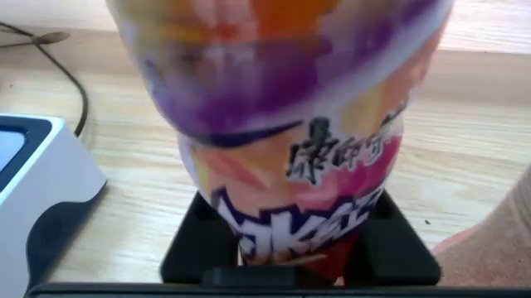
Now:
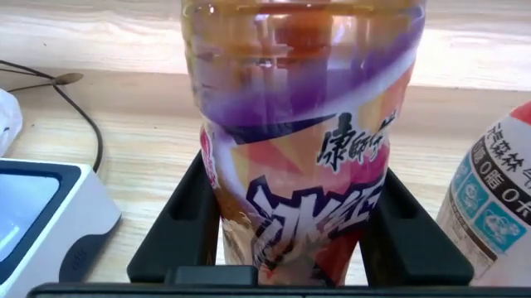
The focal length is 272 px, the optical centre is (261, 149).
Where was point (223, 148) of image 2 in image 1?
moved
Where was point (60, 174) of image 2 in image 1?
[27, 129]
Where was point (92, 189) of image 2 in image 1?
[67, 148]
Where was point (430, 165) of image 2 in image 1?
[458, 134]
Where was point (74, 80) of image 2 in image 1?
[59, 40]
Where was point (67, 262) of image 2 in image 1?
[37, 233]
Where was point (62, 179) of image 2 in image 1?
[28, 134]
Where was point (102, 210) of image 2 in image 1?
[82, 175]
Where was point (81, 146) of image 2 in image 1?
[65, 108]
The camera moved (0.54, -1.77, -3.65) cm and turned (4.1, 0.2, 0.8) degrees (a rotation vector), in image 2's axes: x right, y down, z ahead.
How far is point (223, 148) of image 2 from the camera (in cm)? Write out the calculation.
Match in image 1: it moved, so can't triangulate
Depth ≈ 7.3 cm
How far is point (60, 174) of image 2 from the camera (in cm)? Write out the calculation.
Match in image 1: (27, 129)
Lens distortion: small
Corrected for the turn = (27, 129) rotated by (-4.1, -0.2, -0.8) degrees = (26, 152)
Disparity in x = 26 − 60 = -34 px
Pixels from centre = 26 − 261 = -235 px
Depth = (focal length × move right − pixels from centre × move ahead) / disparity = (272 × 0.54 − (-235) × (-3.65)) / (-34) = (146.88 − 857.75) / (-34) = -710.87 / (-34) = 20.9 cm
